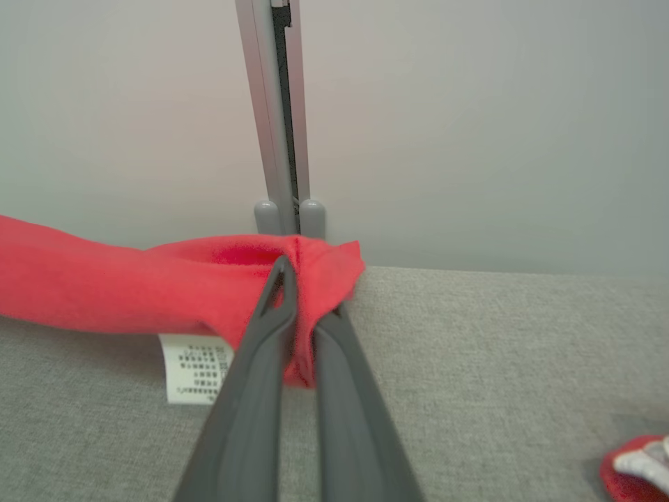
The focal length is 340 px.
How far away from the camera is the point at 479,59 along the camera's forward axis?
378 millimetres

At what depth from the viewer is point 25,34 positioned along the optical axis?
1.235ft

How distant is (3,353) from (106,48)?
383 mm

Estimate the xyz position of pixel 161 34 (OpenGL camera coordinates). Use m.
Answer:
(-0.202, 0.254, -0.374)

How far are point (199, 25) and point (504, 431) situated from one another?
458mm

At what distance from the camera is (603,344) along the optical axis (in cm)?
19.8

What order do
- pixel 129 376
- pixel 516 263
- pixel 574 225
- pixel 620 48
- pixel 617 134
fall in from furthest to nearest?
pixel 516 263, pixel 574 225, pixel 617 134, pixel 620 48, pixel 129 376

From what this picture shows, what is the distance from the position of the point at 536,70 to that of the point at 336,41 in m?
0.220

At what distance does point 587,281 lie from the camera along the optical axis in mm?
250

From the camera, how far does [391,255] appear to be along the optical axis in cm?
57.9

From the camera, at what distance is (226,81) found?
1.330ft

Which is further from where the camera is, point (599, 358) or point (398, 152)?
point (398, 152)

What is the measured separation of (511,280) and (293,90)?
0.325 meters

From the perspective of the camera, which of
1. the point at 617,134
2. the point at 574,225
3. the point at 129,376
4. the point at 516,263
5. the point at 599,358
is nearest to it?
the point at 129,376

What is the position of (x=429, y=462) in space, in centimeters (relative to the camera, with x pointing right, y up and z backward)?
(3.9, -8.8, -14.4)

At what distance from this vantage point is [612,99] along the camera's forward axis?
39.1cm

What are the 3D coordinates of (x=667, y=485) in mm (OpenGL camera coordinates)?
(111, -78, -115)

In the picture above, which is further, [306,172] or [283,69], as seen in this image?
[306,172]

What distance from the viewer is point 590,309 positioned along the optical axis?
222mm

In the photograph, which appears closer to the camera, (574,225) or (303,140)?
(303,140)

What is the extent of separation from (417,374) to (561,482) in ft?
0.226

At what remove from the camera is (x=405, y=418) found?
158 millimetres

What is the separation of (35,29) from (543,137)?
63.8 centimetres
